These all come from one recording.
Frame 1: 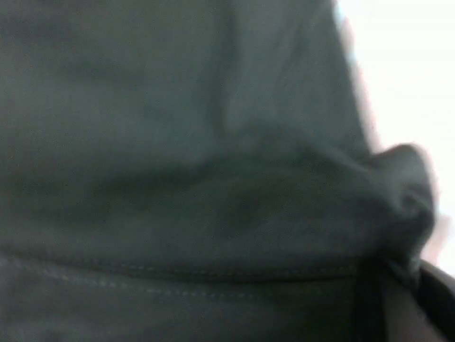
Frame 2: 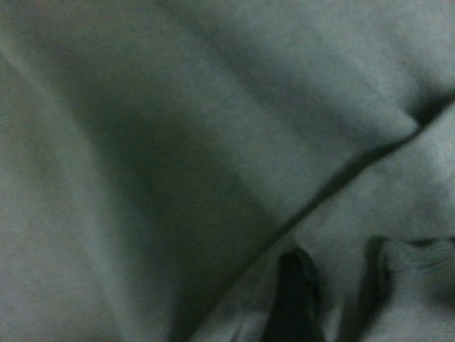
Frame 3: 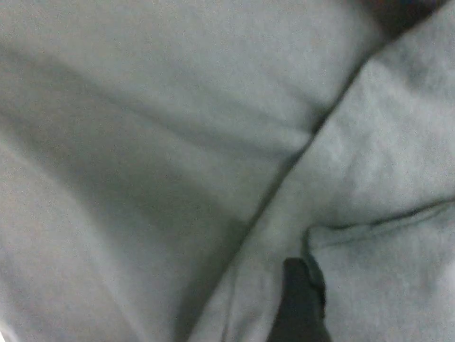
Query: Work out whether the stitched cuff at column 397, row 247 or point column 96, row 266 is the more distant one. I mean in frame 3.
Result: point column 96, row 266
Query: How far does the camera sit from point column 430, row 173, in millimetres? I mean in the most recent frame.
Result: approximately 140 millimeters
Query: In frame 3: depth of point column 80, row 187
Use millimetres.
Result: approximately 158 millimeters
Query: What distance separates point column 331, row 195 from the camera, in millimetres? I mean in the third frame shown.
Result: approximately 143 millimeters
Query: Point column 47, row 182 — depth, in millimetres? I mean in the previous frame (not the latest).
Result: approximately 112 millimeters
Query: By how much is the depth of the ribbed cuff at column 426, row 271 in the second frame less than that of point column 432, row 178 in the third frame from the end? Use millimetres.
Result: 20 millimeters
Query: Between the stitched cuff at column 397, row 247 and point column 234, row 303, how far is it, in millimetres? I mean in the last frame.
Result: approximately 59 millimeters
